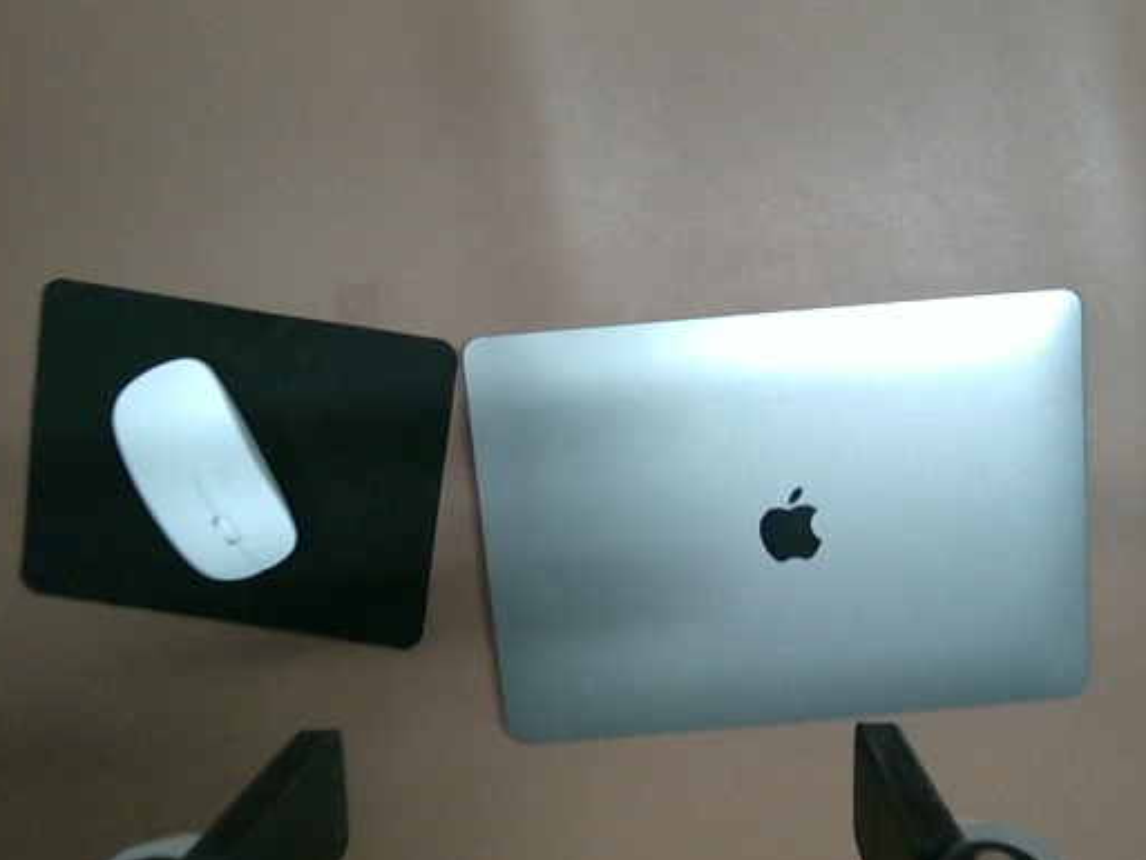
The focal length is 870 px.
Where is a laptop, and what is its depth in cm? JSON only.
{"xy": [774, 519], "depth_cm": 43.6}
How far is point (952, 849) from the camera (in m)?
0.111
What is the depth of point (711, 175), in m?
0.419
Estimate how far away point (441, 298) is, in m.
0.425
